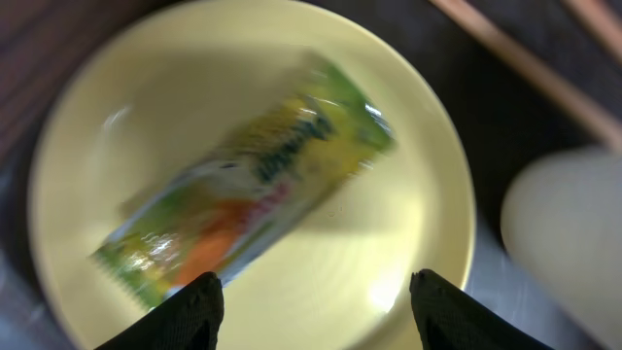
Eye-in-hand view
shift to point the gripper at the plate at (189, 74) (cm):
left: 6 and up: 5
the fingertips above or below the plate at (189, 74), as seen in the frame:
below
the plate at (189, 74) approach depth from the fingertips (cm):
8
